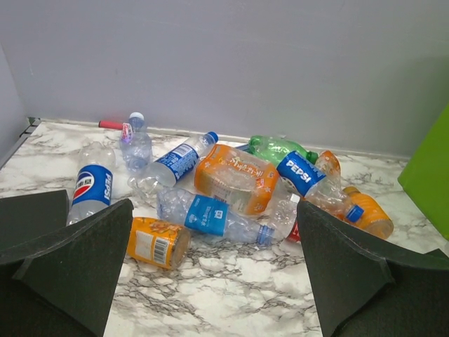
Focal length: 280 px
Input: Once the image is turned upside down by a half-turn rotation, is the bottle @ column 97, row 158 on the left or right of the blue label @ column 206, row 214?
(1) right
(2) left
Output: 1
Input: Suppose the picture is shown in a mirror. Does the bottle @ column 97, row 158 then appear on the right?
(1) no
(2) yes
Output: 2
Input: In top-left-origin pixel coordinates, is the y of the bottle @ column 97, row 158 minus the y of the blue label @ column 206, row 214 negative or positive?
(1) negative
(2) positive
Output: 1
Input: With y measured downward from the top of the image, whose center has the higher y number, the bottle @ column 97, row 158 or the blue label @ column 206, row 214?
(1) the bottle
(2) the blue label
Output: 2
